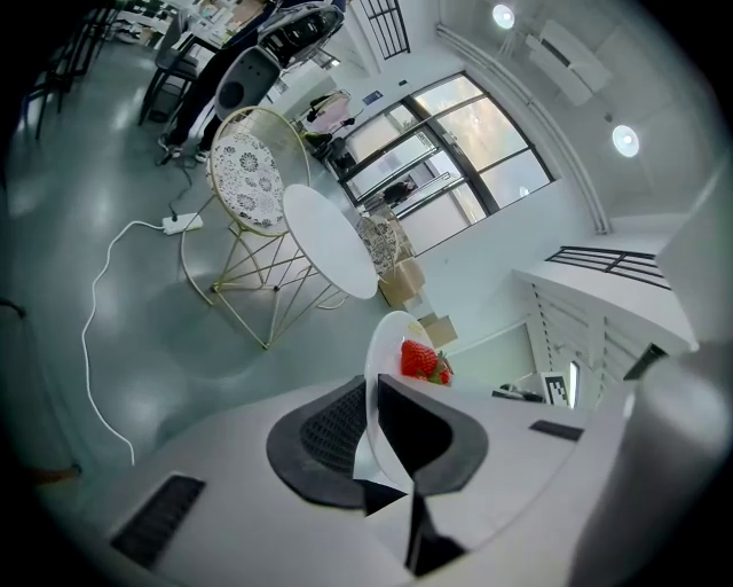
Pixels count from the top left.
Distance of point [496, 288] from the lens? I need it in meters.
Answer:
3.190 meters.
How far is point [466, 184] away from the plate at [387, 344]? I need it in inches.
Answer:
173.4 inches.
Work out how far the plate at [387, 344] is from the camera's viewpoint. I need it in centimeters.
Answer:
13.2 centimeters.
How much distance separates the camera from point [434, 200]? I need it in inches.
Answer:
134.3 inches.
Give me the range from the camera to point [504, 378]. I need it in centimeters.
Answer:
345.2 centimeters.
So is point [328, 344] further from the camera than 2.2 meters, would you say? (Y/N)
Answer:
N.
